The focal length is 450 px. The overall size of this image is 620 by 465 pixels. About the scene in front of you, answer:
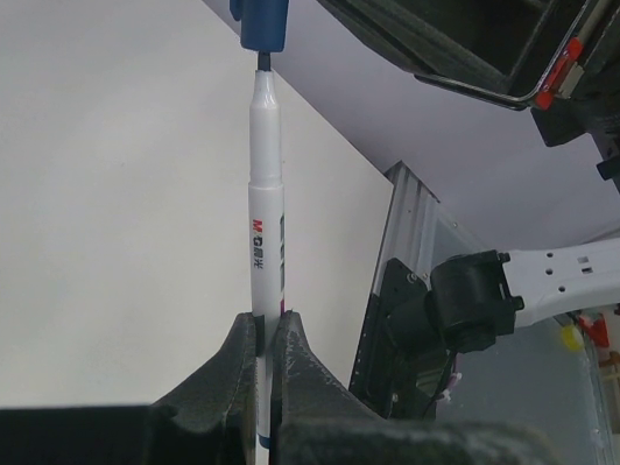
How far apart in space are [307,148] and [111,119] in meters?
0.254

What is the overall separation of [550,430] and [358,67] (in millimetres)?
607

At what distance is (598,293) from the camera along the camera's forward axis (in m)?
0.402

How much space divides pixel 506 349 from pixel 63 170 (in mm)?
645

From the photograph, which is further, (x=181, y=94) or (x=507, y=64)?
(x=181, y=94)

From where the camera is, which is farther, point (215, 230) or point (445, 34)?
point (215, 230)

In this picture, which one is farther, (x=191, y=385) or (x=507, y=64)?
(x=507, y=64)

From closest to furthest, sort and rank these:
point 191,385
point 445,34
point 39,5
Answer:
1. point 191,385
2. point 445,34
3. point 39,5

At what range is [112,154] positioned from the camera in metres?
0.393

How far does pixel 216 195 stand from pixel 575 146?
50.6 cm

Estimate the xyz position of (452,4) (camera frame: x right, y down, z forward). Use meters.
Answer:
(0.038, -0.061, 0.124)

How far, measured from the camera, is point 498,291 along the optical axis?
425 mm

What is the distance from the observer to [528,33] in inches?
5.15

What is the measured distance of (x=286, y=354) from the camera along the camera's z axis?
10.3 cm

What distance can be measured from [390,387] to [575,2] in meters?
0.423

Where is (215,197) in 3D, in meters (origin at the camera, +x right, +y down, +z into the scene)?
(-0.095, -0.035, 0.449)

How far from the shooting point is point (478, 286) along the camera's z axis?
0.430 m

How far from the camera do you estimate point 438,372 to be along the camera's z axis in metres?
0.536

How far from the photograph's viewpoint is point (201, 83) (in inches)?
20.08

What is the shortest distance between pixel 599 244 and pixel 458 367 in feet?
0.830

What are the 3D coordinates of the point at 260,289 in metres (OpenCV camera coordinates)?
(-0.015, 0.017, 0.136)

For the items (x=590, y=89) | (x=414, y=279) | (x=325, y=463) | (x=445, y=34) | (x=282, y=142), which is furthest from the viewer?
(x=414, y=279)

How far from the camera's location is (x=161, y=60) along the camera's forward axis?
1.588ft
